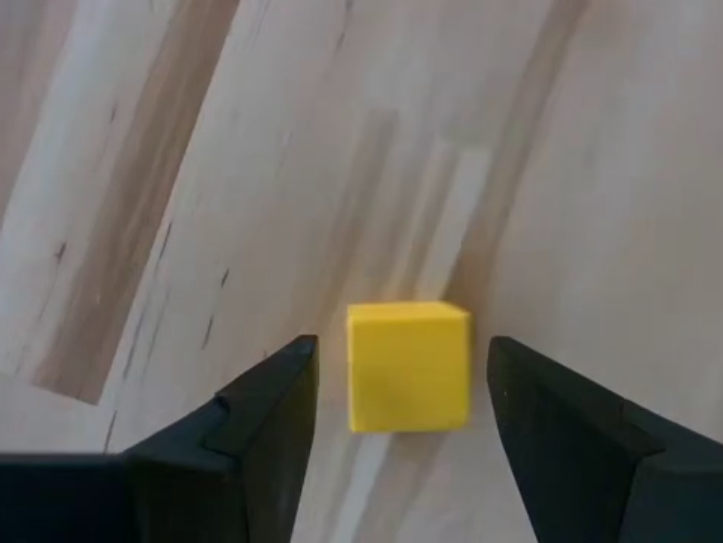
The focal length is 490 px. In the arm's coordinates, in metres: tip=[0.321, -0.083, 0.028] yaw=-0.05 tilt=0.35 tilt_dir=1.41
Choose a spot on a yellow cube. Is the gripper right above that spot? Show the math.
Yellow cube: pixel (407, 367)
Going straight down, the gripper lands at: (405, 351)
Gap right in the picture ≈ 0.001 m
Gap up in the picture ≈ -0.004 m
Picture right, in the arm's axes = (cos(yaw), sin(yaw)) = (cos(-0.05), sin(-0.05)) = (0.999, -0.050)
Picture up, in the arm's axes = (-sin(yaw), cos(yaw)) = (0.050, 0.999)
Move = gap right * picture right + gap up * picture up = 0.001 * (0.999, -0.050) + (-0.004) * (0.050, 0.999) = (0.001, -0.004) m
Target = tip + move = (0.321, -0.083) + (0.001, -0.004) = (0.322, -0.087) m
Distance to move = sqrt(0.001^2 + (-0.004)^2) = 0.004 m
Lined up (within 0.02 m)? 0.004 < 0.02, so yes
